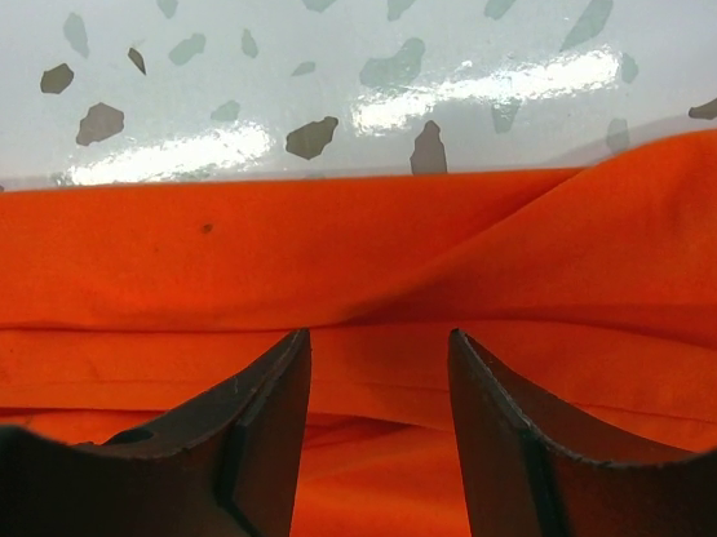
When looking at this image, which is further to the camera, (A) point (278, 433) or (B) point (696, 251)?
(B) point (696, 251)

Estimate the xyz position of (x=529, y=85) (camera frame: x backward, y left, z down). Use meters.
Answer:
(-0.157, -0.053, -0.057)

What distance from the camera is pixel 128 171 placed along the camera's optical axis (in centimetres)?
18.6

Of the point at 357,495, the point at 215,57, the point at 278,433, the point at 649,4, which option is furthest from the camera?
the point at 357,495

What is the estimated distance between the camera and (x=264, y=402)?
0.303 ft

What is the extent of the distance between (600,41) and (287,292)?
127 millimetres

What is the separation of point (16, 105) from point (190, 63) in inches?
2.70

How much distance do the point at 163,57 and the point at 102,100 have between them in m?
0.03

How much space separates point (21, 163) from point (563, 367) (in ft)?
0.67

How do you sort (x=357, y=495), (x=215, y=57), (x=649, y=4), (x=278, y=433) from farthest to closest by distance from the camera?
(x=357, y=495) > (x=215, y=57) > (x=649, y=4) > (x=278, y=433)

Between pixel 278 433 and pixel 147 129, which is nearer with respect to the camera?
pixel 278 433

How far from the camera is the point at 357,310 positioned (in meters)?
0.17

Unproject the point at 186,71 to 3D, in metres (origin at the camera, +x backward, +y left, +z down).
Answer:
(-0.174, 0.058, -0.066)

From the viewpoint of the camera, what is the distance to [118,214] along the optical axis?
18.1 cm

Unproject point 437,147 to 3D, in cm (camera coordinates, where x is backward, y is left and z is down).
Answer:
(-16.6, -2.6, -3.9)

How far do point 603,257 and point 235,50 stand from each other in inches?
5.34

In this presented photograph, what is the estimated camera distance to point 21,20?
0.18 meters

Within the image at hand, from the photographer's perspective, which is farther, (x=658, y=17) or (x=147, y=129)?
(x=147, y=129)

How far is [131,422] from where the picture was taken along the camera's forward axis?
0.20 metres

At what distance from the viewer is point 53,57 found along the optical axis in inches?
7.11

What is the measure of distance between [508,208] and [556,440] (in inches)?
4.08

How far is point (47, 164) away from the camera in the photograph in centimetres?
19.1

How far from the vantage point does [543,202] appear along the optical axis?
0.490 feet
